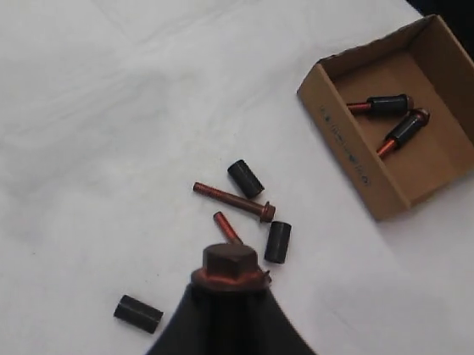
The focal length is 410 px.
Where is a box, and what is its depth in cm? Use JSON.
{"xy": [420, 61], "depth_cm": 43.7}
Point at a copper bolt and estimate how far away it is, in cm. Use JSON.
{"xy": [265, 212], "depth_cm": 35.4}
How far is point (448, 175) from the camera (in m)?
0.408
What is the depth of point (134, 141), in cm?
36.8
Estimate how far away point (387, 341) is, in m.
0.354
